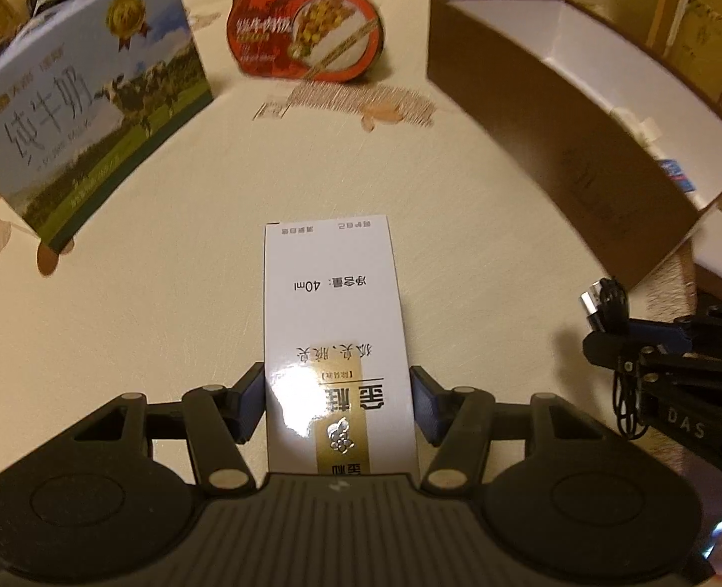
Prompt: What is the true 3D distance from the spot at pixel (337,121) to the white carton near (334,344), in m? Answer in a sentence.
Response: The spot at pixel (337,121) and the white carton near (334,344) sit about 0.304 m from each other.

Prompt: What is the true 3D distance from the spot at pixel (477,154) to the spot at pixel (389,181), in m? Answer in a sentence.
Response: The spot at pixel (477,154) and the spot at pixel (389,181) sit about 0.101 m from each other.

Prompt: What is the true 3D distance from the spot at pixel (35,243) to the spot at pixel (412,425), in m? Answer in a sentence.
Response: The spot at pixel (35,243) and the spot at pixel (412,425) sit about 0.455 m from each other.

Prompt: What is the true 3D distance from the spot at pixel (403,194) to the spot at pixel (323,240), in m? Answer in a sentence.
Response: The spot at pixel (403,194) and the spot at pixel (323,240) sit about 0.180 m from each other.

